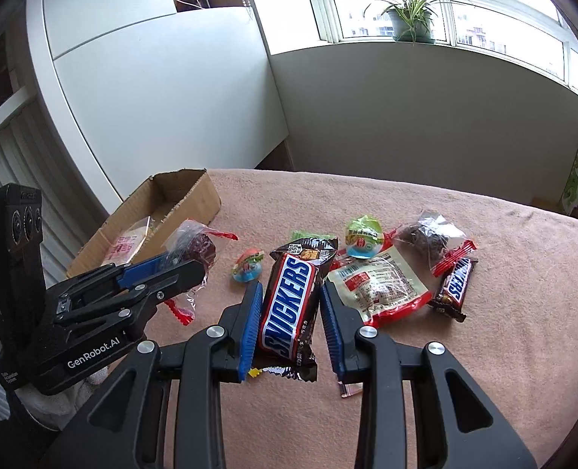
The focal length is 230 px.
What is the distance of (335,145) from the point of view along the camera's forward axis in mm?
768

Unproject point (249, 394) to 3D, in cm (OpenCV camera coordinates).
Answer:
(-3.2, 13.2, 15.6)

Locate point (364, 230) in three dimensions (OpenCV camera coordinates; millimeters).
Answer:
(75, -4, 222)

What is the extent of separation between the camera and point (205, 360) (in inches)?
2.43

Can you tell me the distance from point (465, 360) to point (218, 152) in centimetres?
63.4

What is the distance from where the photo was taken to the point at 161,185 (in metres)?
0.386

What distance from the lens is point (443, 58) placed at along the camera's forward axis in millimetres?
379

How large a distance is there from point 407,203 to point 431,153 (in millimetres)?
511

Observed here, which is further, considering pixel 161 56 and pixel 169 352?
pixel 161 56

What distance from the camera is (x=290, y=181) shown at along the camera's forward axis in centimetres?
35.0

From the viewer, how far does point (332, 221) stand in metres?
0.272

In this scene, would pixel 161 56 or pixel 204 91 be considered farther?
pixel 204 91

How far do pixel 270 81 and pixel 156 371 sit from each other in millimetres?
826

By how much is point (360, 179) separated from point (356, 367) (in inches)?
11.40

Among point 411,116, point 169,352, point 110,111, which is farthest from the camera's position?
point 411,116

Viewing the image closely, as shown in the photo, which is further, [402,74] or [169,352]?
[402,74]

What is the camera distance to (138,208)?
36.0 cm

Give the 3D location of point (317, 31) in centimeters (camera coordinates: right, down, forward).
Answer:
(16.5, -117.5, 94.8)

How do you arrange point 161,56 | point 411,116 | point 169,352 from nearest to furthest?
point 169,352, point 161,56, point 411,116

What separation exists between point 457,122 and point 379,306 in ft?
2.142

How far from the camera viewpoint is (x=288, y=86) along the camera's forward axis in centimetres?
67.6

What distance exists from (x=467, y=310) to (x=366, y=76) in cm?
66.2

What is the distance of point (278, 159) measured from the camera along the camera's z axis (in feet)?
2.936
